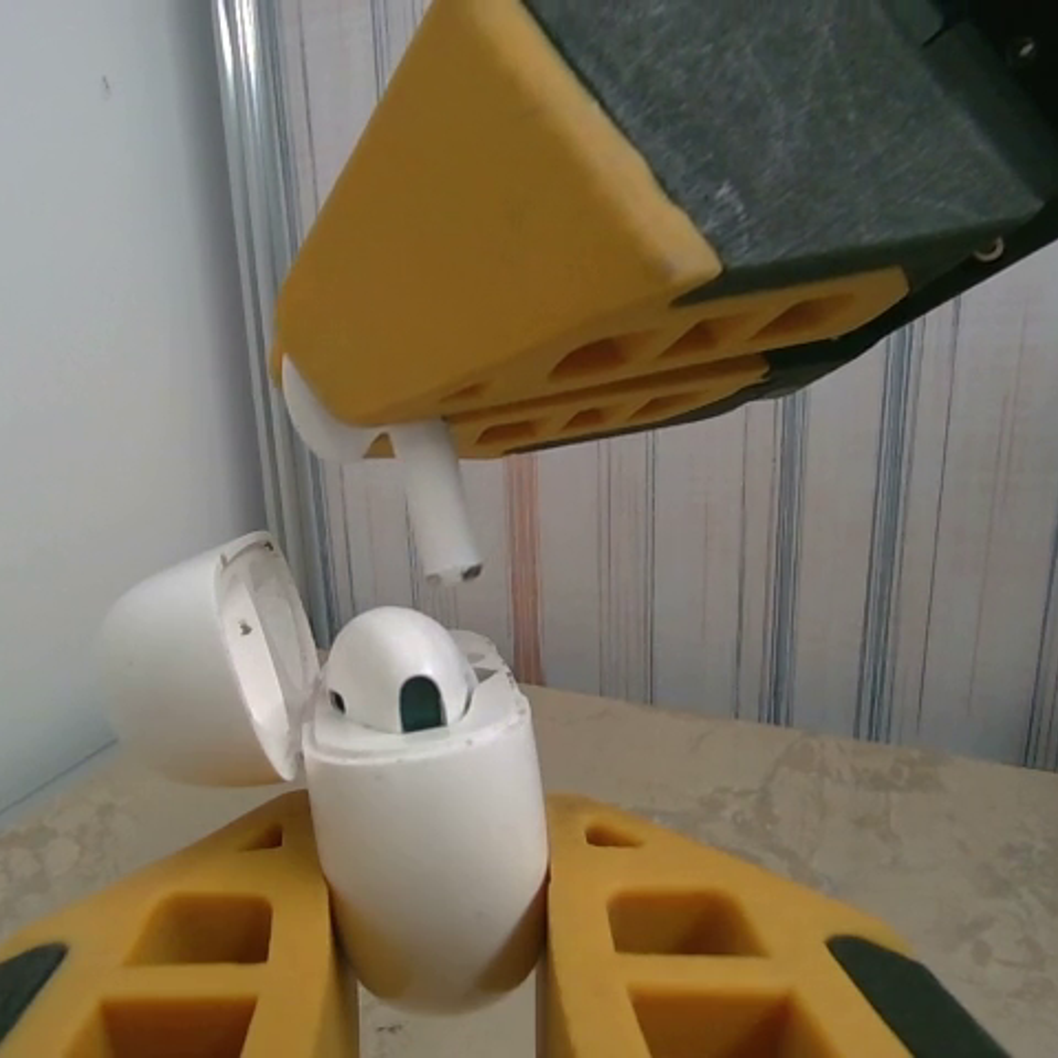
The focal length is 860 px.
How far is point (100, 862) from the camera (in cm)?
54.8
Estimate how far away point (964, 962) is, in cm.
42.5
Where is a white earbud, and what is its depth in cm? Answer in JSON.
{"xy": [400, 677], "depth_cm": 7.0}
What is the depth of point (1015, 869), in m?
0.487
